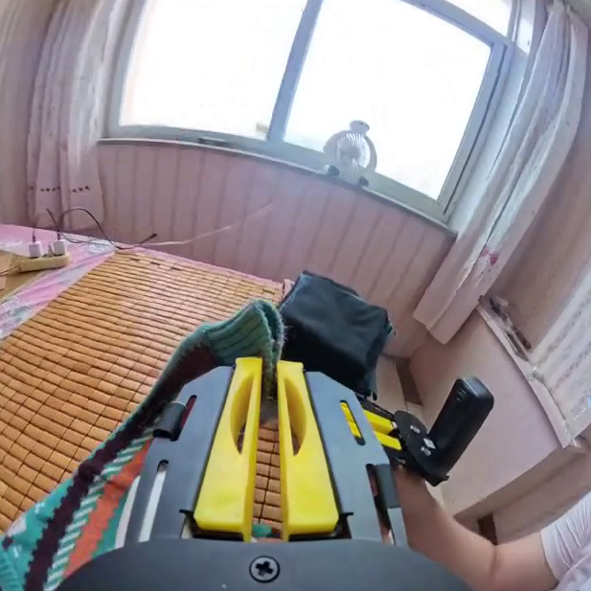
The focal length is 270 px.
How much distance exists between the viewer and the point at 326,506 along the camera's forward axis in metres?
0.06

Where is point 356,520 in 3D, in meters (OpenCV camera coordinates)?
(0.017, 0.055, 0.051)

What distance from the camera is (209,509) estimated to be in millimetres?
51

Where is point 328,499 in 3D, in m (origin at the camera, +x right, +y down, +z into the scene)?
(0.010, 0.053, 0.057)

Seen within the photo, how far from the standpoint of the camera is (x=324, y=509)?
0.179 feet

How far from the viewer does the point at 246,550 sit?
0.125 feet

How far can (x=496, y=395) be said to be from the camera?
4.188ft

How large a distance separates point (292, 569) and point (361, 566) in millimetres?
15

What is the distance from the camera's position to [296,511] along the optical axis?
0.05 m

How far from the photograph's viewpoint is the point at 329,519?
0.170 feet

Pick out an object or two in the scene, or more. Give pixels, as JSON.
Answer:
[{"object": "bamboo mat", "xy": [32, 388]}, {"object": "patterned sweater", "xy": [64, 530]}]

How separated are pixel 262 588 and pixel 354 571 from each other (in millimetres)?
19

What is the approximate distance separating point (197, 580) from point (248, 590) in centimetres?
1.1

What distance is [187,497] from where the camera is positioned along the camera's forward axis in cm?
5.3
